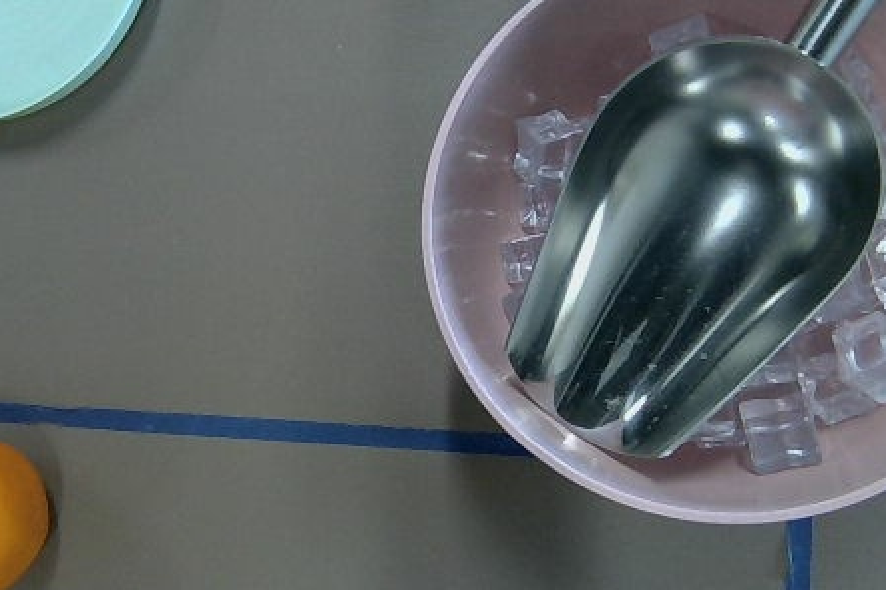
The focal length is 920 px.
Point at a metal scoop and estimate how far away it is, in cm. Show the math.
Pixel: (717, 210)
Edges: (666, 56), (860, 250)
Apparent size = √((860 - 666)² + (250 - 56)²) = 274 px
Actual size ≈ 8.9 cm
Distance from the camera = focal length × actual size / apparent size = 920 × 8.9 / 274 = 29.9 cm
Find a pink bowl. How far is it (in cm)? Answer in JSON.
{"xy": [568, 50], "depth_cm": 34.9}
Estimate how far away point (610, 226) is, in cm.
32.1
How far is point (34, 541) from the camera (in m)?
0.42
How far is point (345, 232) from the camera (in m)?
0.43
